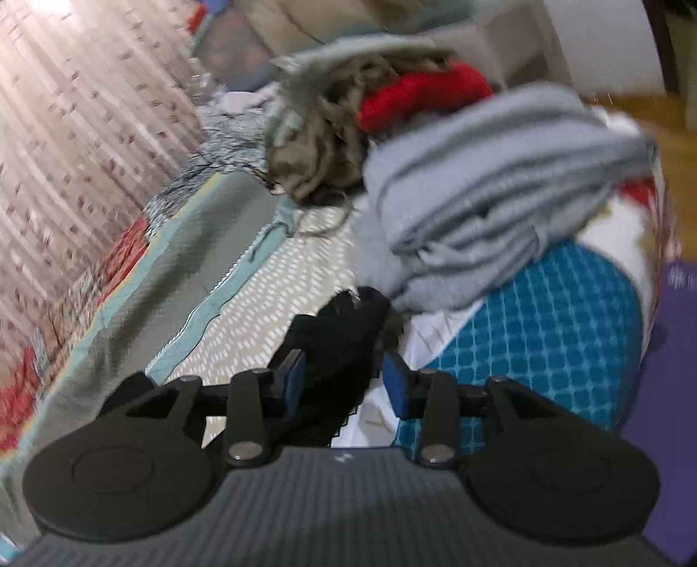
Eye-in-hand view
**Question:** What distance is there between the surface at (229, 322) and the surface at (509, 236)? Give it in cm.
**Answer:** It comes to 31.7 centimeters.

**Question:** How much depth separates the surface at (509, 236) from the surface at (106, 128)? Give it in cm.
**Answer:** 68.5 centimeters, approximately.

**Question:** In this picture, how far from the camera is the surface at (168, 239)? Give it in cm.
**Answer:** The camera is 55.8 centimeters from the surface at (168, 239).

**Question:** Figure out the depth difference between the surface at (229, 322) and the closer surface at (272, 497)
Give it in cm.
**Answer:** Depth difference is 33.1 centimeters.

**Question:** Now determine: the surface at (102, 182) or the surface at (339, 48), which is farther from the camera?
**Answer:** I'd go with the surface at (102, 182).

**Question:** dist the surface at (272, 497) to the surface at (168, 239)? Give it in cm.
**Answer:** It comes to 61.8 centimeters.

